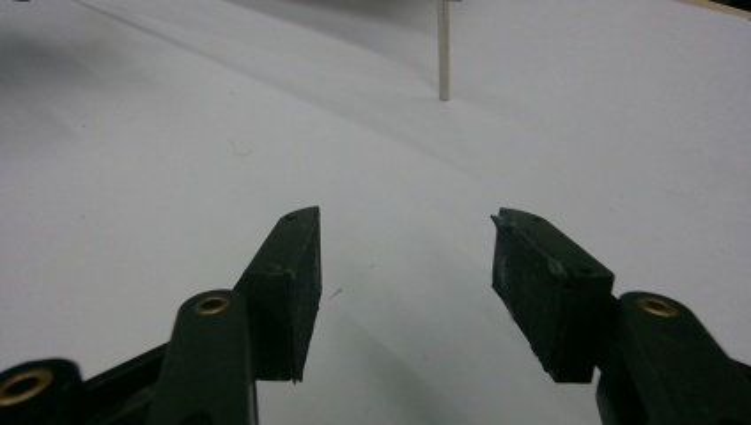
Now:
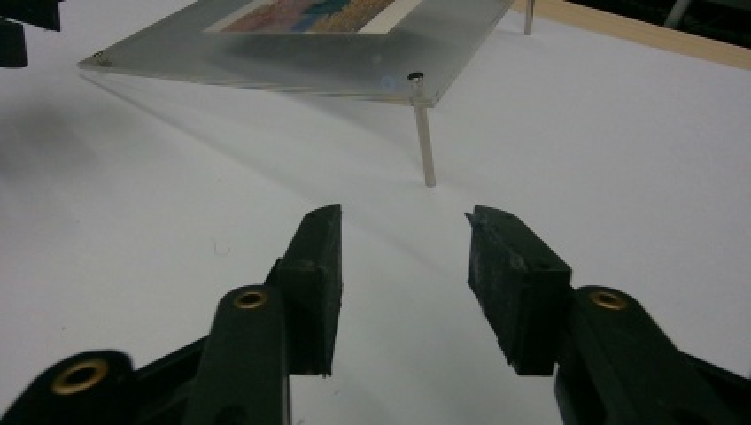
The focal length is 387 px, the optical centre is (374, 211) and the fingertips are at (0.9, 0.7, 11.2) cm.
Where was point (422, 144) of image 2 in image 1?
[441, 49]
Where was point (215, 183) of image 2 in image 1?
[227, 96]
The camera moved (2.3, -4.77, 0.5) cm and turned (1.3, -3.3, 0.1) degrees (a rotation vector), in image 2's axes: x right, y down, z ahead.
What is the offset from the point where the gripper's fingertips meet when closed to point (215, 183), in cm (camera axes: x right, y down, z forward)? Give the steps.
Match in image 1: (227, 96)
Lens distortion: small
Without the rotation = (227, 96) rotated by (-1.3, 3.3, -0.1) degrees = (253, 108)
Shift in y = 108 - 183 = -75 px
Pixels from centre = 108 - 211 = -103 px
Depth = (focal length * move down - pixels from centre * move ahead) / shift = (387 * (-4.77) - (-103) * 0.5) / (-75) = (-1845.99 - (-51.5)) / (-75) = -1794.49 / (-75) = 23.9 cm
Right of the camera ≈ -10.0 cm
Down from the camera ≈ -1.8 cm
Offset = (right, down, depth) - fingertips = (-10.0, -1.8, 23.9) - (0.9, 0.7, 11.2) = (-10.9, -2.5, 12.7) cm
Between the fingers? no
